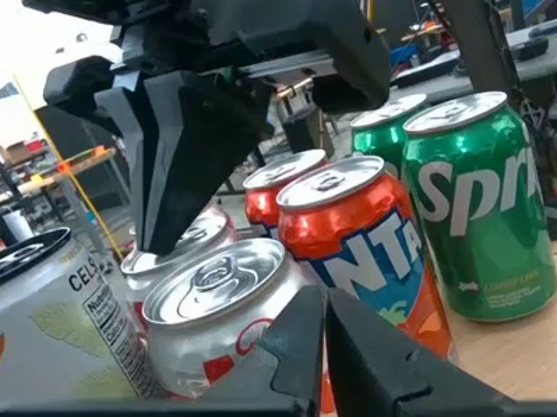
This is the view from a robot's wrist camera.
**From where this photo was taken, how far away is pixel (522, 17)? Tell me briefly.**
Looks like 806 mm.

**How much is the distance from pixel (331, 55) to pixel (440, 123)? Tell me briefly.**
Approximately 98 mm.

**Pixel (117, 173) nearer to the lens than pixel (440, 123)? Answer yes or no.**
No

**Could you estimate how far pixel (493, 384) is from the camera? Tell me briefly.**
Around 219 mm.

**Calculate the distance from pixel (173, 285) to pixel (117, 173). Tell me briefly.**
~4559 mm

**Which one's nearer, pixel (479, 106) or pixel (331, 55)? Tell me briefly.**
It looks like pixel (331, 55) is nearer.

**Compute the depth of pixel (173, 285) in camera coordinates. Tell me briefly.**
The depth is 161 mm.

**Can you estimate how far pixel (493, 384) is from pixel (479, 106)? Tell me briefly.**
Straight line: 139 mm.

